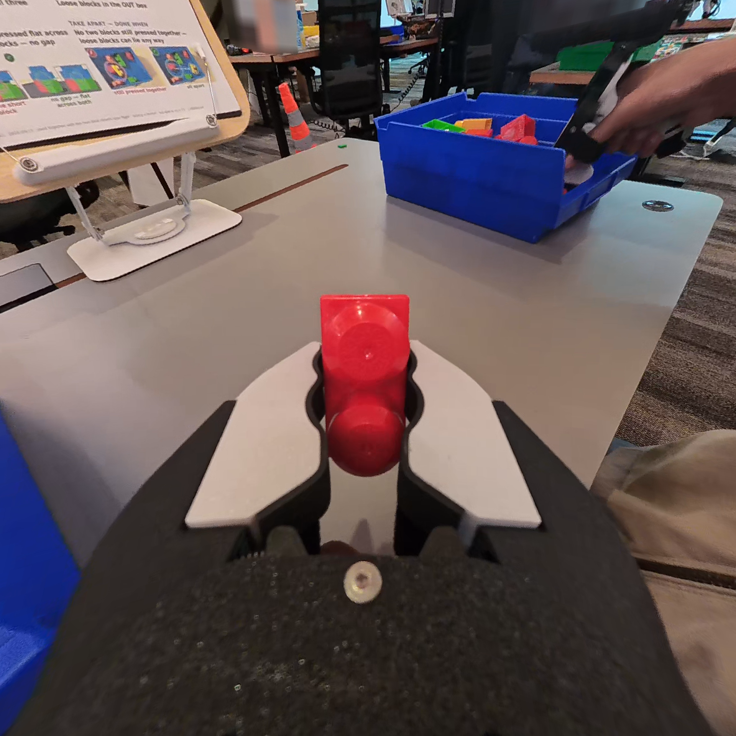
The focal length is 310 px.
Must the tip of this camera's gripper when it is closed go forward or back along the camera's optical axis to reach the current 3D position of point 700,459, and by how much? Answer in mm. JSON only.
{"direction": "forward", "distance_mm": 69}

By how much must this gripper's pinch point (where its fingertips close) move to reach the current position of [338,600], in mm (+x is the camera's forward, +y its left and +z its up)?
(-96, 3, -45)

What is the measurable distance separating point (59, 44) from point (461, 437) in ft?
1.721

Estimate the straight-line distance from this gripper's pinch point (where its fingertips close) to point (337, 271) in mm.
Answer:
260

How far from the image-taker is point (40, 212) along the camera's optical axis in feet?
3.860

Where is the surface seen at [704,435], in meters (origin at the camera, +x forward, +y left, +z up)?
(0.228, -0.249, -0.050)

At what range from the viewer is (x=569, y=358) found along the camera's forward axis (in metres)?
0.259

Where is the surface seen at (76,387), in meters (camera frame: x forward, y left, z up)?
(0.281, 0.265, -0.018)

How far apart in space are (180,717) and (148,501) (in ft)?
0.129

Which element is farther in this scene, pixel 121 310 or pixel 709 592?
pixel 121 310

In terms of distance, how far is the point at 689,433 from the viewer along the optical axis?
0.959 m

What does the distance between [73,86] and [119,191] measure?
3529 millimetres

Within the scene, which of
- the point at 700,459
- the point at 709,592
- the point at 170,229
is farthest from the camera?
the point at 170,229

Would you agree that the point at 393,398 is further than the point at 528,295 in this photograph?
No

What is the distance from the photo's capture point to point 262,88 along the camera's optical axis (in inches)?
137.11

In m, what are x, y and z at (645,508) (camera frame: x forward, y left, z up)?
(0.216, -0.194, -0.098)

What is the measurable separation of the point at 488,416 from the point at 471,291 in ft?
0.895

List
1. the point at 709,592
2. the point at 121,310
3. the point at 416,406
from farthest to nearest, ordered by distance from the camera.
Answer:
the point at 121,310
the point at 709,592
the point at 416,406

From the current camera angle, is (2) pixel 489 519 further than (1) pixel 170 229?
No

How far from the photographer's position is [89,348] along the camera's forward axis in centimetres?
31.8

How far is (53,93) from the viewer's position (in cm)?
30.7

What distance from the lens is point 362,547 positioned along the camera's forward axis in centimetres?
18.0

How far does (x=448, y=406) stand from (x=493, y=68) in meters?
2.491

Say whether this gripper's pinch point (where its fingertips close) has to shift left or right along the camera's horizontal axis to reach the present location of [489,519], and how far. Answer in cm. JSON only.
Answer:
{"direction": "right", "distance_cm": 2.5}

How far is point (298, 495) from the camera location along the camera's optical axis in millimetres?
67

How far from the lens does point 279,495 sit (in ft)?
0.218

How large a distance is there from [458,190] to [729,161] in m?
3.416
